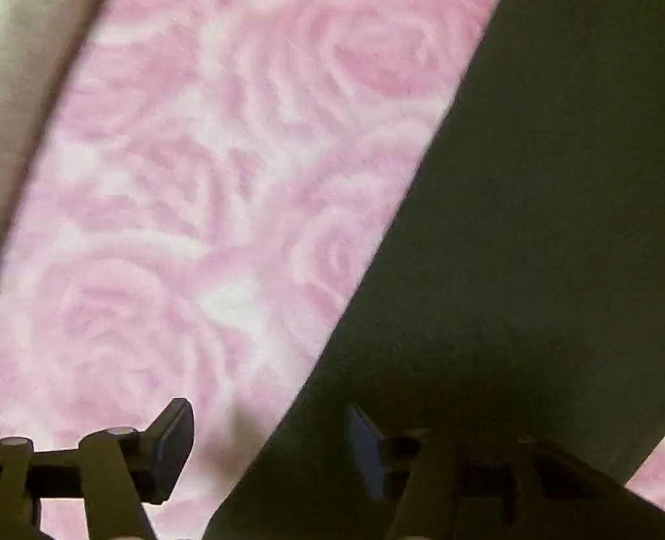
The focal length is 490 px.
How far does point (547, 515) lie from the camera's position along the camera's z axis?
0.064 m

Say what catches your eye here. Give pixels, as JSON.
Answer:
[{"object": "pink rose-patterned blanket", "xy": [216, 168]}]

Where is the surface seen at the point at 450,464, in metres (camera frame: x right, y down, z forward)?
(0.023, 0.037, 0.087)

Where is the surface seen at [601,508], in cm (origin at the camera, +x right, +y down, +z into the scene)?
(4.4, 3.7, 6.3)

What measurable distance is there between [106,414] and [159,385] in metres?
0.035

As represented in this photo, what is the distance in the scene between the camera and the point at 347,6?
0.588ft

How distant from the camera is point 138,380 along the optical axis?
19.5 cm

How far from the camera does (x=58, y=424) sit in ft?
0.677

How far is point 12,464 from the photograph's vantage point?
0.073m

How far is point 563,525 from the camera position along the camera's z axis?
0.060 m

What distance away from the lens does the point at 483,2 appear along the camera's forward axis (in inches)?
6.43

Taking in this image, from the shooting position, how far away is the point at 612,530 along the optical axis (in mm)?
57
